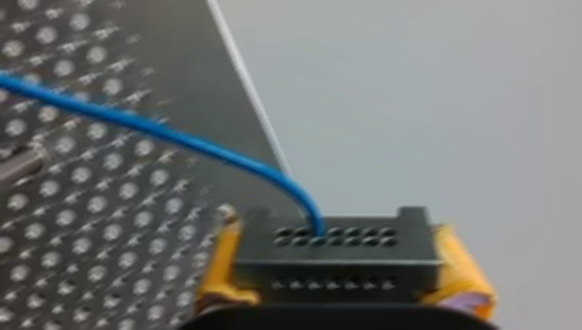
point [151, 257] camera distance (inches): 14.4
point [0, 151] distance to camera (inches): 13.5
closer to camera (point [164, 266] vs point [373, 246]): point [373, 246]
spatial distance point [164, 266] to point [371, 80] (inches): 7.7
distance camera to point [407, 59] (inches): 16.5
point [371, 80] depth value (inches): 16.5
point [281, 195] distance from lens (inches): 14.6
